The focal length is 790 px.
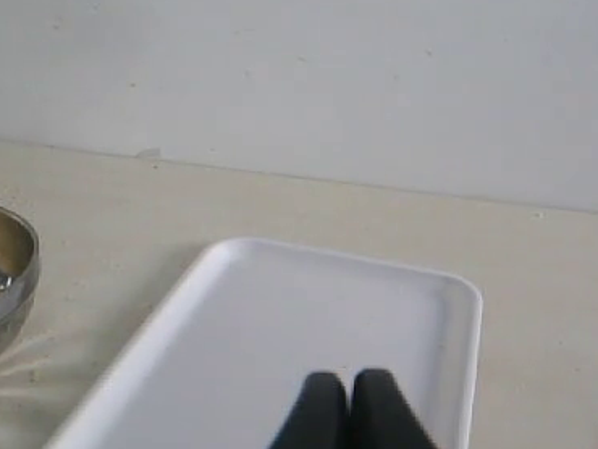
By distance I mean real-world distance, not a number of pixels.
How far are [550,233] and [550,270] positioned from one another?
0.202 feet

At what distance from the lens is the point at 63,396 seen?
1.444ft

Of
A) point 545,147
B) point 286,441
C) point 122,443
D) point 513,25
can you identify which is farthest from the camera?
point 545,147

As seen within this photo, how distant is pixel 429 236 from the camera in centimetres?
62.5

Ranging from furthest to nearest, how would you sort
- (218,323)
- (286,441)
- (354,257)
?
1. (354,257)
2. (218,323)
3. (286,441)

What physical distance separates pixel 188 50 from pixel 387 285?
270mm

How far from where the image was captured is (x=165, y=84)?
2.267ft

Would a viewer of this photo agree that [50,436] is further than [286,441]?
Yes

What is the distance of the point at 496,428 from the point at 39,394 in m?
0.247

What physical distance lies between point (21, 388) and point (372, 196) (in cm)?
33.9

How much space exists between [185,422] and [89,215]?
9.75 inches

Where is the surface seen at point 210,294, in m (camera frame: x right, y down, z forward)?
(-0.058, 0.046, 0.531)

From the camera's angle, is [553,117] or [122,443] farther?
[553,117]

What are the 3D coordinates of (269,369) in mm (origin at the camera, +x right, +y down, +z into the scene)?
(-17, 84, 465)

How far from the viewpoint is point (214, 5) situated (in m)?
0.649

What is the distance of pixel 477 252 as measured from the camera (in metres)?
0.605

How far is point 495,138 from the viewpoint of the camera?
2.159 ft

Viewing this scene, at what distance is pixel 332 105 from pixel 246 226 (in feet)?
0.436

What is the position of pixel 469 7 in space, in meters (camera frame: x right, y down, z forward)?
(0.132, -0.168, 0.607)

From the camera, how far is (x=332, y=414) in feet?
0.328

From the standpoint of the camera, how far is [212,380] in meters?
0.454

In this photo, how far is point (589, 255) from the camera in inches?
24.03

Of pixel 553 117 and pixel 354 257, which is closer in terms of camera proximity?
pixel 354 257
